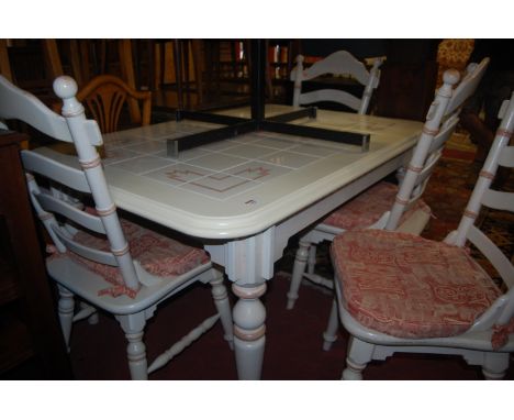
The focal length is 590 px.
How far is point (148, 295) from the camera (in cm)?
167.5
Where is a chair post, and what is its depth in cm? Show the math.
Location: (96, 173)
Opposite edges: (63, 76), (135, 289)
Size in the image = √((135 - 63)² + (289 - 76)²) = 225 px
Real size ≈ 53.2 cm
Depth = focal length × real size / size in the image = 590 × 53.2 / 225 = 139.5 cm
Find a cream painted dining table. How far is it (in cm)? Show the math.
Location: (247, 195)
Opposite edges: (40, 152), (409, 155)
Size in the image = √((409 - 40)² + (155 - 152)²) = 369 px
Real size ≈ 101.8 cm
Depth = focal length × real size / size in the image = 590 × 101.8 / 369 = 162.8 cm
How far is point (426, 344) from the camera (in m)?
1.561
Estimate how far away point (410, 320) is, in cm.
152.1
